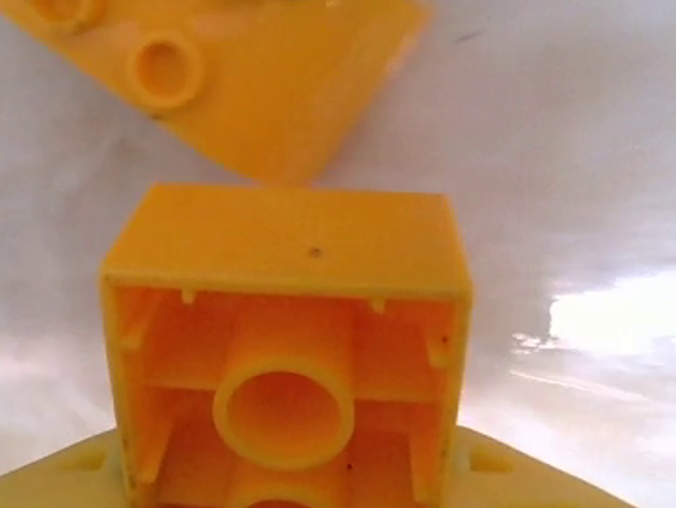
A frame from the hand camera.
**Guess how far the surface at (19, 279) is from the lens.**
0.121 m

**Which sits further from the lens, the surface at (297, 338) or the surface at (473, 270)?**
the surface at (473, 270)

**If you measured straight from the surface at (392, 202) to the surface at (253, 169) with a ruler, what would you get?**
0.028 m

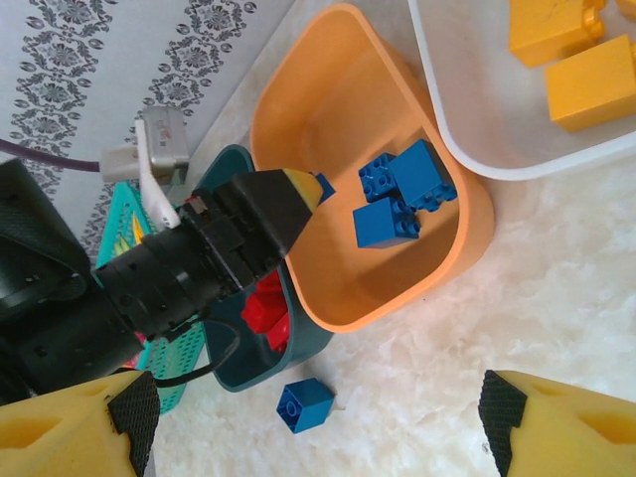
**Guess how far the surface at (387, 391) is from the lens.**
0.333 m

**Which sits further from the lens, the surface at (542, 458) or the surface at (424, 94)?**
the surface at (424, 94)

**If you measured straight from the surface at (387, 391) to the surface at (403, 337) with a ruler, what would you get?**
0.051 m

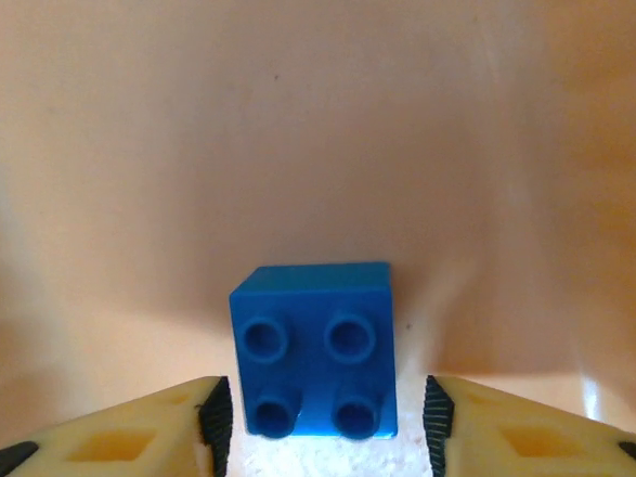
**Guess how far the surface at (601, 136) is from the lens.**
0.076 m

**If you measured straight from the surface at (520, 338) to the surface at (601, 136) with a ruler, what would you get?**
0.046 m

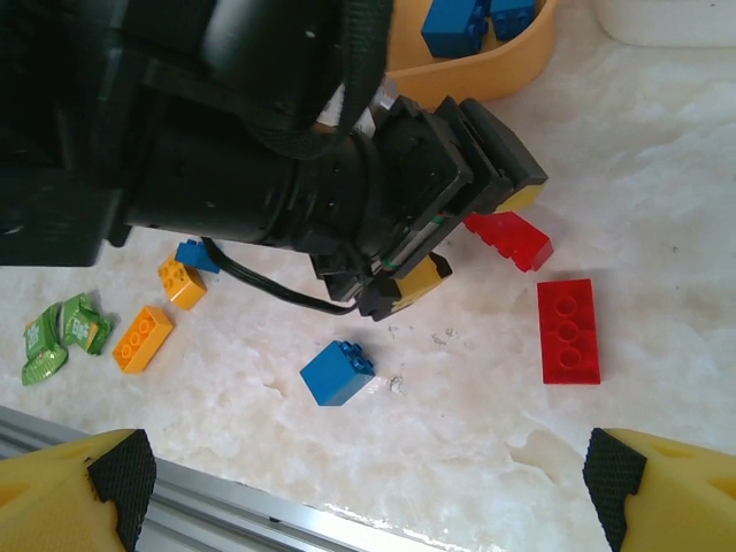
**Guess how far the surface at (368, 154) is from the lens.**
0.191 m

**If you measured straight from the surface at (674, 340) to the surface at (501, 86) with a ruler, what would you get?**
0.210 m

